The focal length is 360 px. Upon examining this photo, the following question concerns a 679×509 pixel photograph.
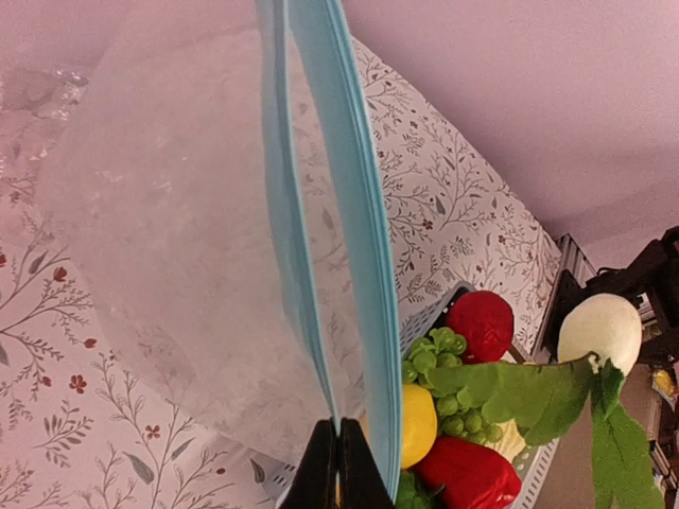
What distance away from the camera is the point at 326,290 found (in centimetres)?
37.6

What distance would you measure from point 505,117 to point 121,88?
0.667 meters

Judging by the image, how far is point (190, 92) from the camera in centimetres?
39.9

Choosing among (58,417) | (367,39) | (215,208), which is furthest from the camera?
(367,39)

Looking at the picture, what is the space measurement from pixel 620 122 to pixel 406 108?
40.7 cm

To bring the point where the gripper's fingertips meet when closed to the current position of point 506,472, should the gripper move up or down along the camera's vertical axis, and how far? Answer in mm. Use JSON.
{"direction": "down", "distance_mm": 122}

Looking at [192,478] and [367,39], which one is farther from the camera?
[367,39]

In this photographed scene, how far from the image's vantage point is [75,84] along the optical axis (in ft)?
1.135

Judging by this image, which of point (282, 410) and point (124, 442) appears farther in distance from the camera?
point (282, 410)

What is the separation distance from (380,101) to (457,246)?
0.284 metres

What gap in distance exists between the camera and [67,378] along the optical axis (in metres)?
0.244

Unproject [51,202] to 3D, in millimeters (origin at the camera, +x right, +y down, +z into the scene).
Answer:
(-299, -50, 297)

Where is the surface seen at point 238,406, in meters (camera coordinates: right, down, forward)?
(-0.089, 0.142, 0.299)

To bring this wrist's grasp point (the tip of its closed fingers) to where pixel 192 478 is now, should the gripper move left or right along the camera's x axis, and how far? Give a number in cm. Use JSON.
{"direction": "left", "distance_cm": 12.5}

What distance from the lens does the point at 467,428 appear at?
0.283 meters

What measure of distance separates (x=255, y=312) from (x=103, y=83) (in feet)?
1.153

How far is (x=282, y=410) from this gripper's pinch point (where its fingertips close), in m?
0.242

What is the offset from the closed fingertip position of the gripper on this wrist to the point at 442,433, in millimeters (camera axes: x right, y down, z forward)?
(95, 113, 193)

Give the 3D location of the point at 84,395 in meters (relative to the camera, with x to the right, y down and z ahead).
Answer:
(-0.219, 0.127, 0.246)

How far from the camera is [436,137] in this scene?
61.3cm

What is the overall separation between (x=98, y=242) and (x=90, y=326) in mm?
85

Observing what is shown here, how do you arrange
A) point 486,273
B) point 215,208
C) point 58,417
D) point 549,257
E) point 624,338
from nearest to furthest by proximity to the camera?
point 624,338
point 58,417
point 215,208
point 486,273
point 549,257

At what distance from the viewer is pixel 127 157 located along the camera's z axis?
1.152ft

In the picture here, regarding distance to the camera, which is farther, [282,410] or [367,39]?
[367,39]

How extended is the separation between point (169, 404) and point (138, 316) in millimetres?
85

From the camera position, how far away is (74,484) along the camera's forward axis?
20.7 cm

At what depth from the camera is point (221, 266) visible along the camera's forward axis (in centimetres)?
34.6
